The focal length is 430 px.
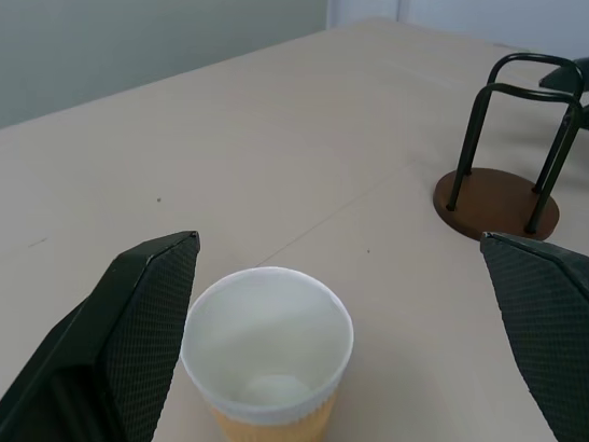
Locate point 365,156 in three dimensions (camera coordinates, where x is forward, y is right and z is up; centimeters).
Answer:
(45.3, 7.6, 6.9)

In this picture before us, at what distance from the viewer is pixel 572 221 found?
360 millimetres

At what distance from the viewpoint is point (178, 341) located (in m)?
0.089

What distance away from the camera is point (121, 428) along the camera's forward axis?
65 millimetres

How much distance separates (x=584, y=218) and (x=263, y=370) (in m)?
0.305

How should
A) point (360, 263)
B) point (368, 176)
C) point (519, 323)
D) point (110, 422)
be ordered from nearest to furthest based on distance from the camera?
point (110, 422) < point (519, 323) < point (360, 263) < point (368, 176)

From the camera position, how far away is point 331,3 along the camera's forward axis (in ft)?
3.429

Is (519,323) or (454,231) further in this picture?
(454,231)

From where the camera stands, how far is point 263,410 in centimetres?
16.1

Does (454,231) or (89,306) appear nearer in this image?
(89,306)

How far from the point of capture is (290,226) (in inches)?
14.58

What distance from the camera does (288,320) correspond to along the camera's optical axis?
0.728 feet

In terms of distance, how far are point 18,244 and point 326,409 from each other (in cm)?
31.7

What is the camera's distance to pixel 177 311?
0.088 meters

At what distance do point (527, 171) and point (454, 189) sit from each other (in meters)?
0.112

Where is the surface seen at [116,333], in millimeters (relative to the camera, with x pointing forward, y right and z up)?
(62, -26, -17)

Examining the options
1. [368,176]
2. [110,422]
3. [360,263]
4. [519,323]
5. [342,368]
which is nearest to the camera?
[110,422]

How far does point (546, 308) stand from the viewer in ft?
0.252

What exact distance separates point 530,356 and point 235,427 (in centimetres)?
13.4

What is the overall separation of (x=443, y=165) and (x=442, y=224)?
0.311ft

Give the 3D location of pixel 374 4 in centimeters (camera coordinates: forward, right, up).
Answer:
(97.5, 18.6, 50.5)

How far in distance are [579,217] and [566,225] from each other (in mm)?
19

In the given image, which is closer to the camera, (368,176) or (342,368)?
(342,368)
